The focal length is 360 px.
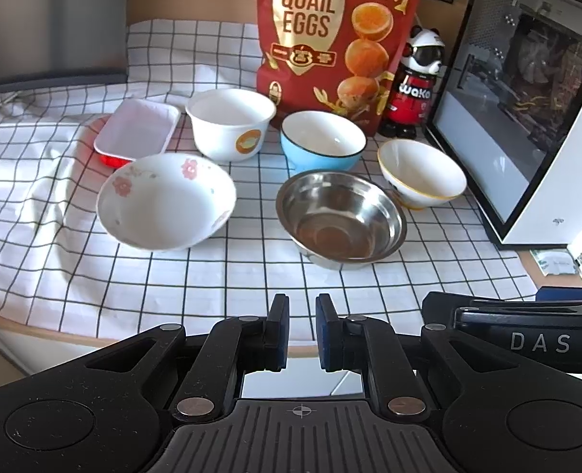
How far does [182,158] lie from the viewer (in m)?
0.507

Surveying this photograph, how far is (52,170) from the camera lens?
1.515 feet

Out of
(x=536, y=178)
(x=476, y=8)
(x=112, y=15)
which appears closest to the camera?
(x=536, y=178)

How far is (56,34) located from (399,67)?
0.652 meters

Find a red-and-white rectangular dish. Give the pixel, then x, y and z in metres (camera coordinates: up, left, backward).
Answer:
[136, 131], at (0.184, 0.277, -0.578)

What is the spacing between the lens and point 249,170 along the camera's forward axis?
0.570 meters

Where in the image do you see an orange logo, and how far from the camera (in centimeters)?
[248, 141], 54.5 centimeters

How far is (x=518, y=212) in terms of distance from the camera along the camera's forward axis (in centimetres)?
46.2

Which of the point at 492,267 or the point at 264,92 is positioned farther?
the point at 264,92

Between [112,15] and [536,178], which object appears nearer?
[536,178]

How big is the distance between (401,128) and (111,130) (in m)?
0.564

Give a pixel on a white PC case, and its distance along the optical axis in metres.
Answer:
(538, 101), 0.412 metres

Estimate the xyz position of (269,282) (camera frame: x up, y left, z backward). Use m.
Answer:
(-0.056, 0.026, -0.435)

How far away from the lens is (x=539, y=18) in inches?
14.76

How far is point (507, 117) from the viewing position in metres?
0.485

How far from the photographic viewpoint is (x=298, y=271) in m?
0.451

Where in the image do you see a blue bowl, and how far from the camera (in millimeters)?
(323,141), 593 millimeters

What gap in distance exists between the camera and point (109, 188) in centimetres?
45.0

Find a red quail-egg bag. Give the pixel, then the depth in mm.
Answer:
[337,29], 519 mm

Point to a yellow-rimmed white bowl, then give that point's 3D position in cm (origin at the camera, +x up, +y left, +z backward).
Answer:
(422,173), at (10.6, -22.3, -57.3)

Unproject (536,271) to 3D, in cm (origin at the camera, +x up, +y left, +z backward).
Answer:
(-6.3, -40.5, -49.1)

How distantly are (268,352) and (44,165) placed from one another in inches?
21.59

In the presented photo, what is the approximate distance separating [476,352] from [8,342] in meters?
0.483
